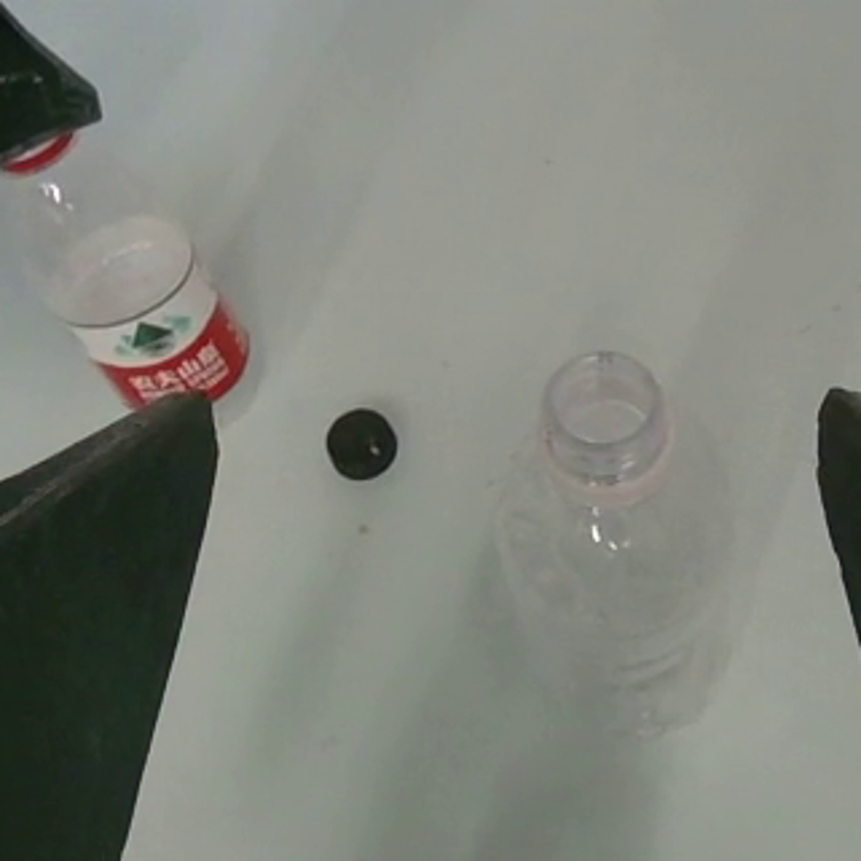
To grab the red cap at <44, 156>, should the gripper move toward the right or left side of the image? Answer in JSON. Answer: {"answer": "left"}
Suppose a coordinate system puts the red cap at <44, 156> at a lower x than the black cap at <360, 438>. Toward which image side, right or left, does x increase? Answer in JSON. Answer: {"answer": "right"}
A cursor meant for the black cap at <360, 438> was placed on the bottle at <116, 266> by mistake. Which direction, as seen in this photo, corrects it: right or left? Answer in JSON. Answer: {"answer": "right"}
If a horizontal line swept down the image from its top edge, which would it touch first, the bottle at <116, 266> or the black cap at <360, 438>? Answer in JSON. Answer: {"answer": "the bottle"}
